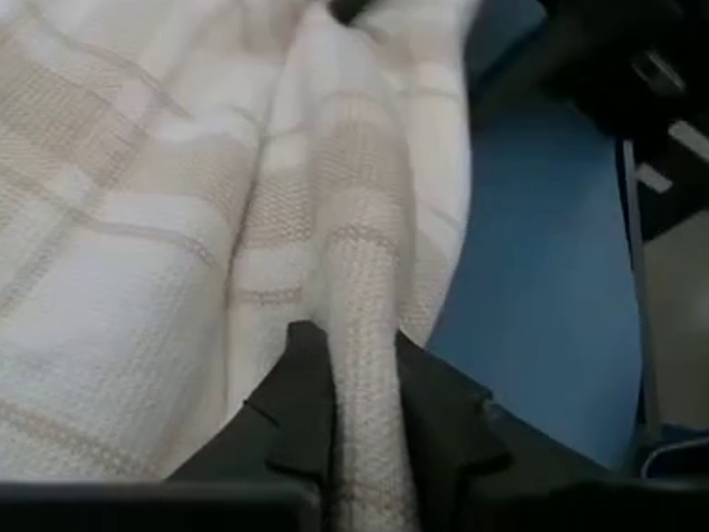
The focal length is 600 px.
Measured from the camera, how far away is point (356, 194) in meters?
0.124

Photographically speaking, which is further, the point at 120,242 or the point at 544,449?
the point at 120,242

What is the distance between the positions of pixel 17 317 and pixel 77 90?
0.205 feet

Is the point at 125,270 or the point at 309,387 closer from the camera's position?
the point at 309,387

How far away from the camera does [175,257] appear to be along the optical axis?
124 mm

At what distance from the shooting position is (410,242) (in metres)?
0.127

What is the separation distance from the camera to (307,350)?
0.298 ft

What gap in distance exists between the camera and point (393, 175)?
0.131m

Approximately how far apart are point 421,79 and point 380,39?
20 mm

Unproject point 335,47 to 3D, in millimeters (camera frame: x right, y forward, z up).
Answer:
(-5, 166, 60)

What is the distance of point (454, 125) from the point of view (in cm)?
15.5

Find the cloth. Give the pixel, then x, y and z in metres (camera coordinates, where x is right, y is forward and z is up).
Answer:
(371, 443), at (0.002, 0.078, -0.023)

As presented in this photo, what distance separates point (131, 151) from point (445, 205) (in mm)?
76

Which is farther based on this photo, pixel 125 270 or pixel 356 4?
pixel 356 4

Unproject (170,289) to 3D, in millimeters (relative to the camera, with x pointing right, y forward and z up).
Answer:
(-38, 120, -5)

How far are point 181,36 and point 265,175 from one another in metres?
0.054

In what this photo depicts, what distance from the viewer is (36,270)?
11.8 cm

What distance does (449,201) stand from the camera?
0.142 meters
